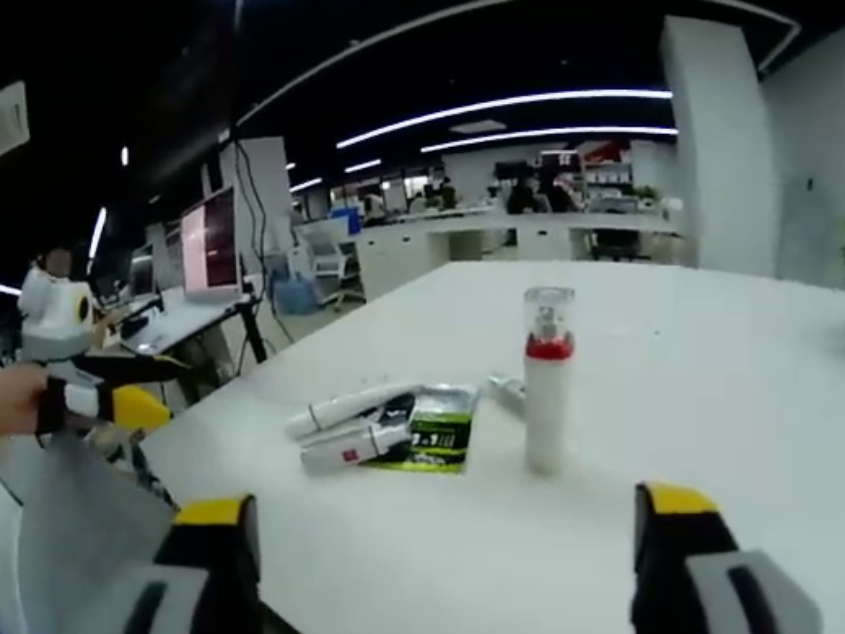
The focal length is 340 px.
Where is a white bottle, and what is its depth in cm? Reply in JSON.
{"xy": [551, 343], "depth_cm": 25.3}
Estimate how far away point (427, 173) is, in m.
5.28
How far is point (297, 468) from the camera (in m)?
0.34
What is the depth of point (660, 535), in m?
0.07
